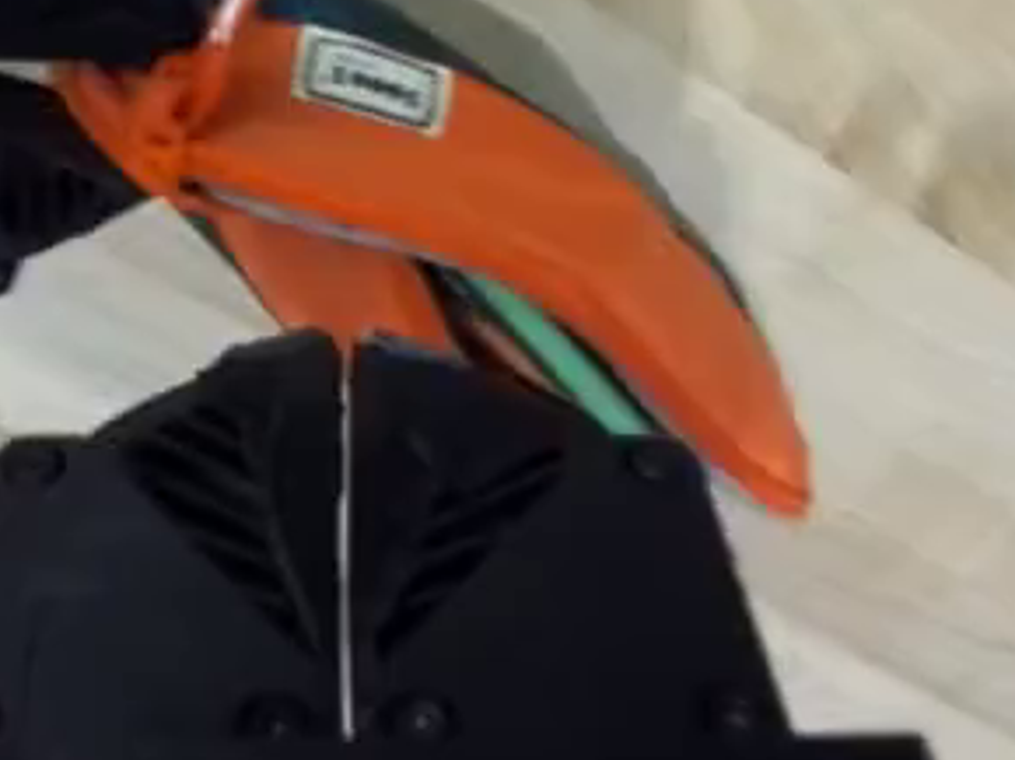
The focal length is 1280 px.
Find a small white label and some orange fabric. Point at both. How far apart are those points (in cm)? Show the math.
Small white label: pixel (362, 78), depth ~ 29.5 cm
Orange fabric: pixel (495, 194), depth ~ 29.6 cm
Gap across the image ~ 4.1 cm
Depth gap = 29.6 - 29.5 = 0.1 cm
Distance = sqrt(gap across the image**2 + depth gap**2) = sqrt(4.1**2 + 0.1**2) = 4.1 cm
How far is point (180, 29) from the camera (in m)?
0.268
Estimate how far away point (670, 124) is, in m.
0.368
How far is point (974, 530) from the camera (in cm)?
43.1
